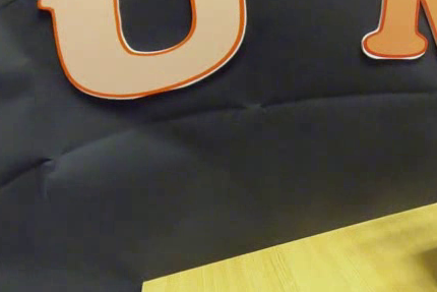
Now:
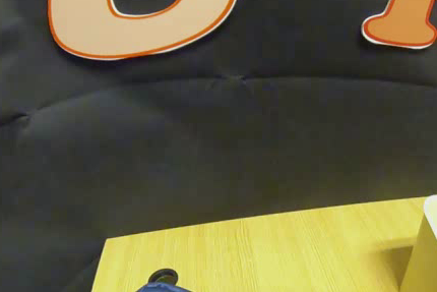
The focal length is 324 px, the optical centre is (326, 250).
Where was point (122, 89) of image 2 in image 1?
[146, 127]
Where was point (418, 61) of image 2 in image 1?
[415, 70]
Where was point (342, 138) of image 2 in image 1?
[360, 154]
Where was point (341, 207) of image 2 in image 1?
[368, 221]
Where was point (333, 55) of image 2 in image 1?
[341, 74]
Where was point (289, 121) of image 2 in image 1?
[309, 143]
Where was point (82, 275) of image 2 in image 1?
out of view
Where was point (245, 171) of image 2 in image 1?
[274, 197]
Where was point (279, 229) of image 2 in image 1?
[315, 249]
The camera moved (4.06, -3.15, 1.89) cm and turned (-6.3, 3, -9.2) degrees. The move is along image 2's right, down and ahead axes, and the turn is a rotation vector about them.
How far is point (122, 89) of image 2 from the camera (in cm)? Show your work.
Match in image 1: (146, 127)
Lens distortion: too large to triangulate
Depth ≈ 33.1 cm
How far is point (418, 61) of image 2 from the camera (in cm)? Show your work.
Match in image 1: (415, 70)
Lens distortion: too large to triangulate
Depth ≈ 39.6 cm
